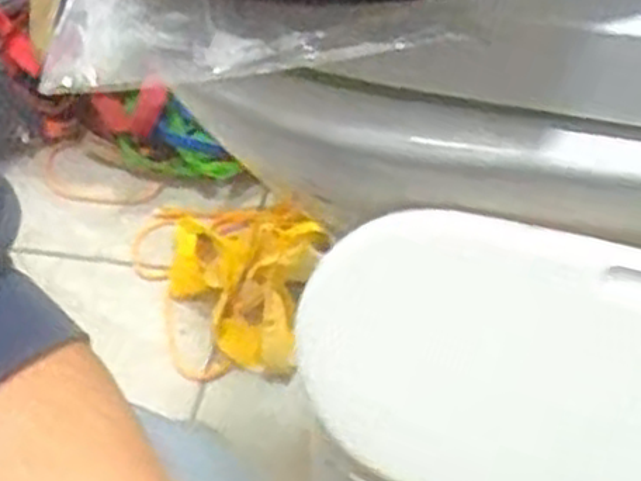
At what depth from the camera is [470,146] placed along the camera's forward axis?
41.9 centimetres

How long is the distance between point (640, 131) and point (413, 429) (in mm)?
164

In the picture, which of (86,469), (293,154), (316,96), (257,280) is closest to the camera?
(86,469)

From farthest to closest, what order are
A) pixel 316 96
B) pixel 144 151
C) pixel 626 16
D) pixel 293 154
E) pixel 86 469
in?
1. pixel 144 151
2. pixel 293 154
3. pixel 316 96
4. pixel 626 16
5. pixel 86 469

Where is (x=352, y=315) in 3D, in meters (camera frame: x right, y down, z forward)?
(0.014, 0.034, 0.453)

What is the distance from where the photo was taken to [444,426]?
450 mm

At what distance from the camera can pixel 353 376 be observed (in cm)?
45.9

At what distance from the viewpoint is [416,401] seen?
1.484ft

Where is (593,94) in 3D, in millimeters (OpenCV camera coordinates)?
(110, -59, 397)

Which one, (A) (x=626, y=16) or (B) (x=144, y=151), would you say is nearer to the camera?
(A) (x=626, y=16)

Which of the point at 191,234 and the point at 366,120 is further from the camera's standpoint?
the point at 191,234

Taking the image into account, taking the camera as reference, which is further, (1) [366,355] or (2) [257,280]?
(2) [257,280]

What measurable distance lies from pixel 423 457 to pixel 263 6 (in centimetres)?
21.3

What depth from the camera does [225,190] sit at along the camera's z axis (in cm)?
94.0

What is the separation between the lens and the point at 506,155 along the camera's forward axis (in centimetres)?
41.6

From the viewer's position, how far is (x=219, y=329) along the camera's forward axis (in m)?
0.837

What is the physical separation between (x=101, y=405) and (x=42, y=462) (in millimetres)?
33

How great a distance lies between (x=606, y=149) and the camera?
16.31 inches

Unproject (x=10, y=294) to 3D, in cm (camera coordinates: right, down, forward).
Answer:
(-10.9, 1.9, 34.2)

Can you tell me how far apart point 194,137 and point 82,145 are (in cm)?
14.8

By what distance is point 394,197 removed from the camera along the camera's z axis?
45.7 centimetres

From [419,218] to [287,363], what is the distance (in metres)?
0.378

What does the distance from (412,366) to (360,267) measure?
50 mm
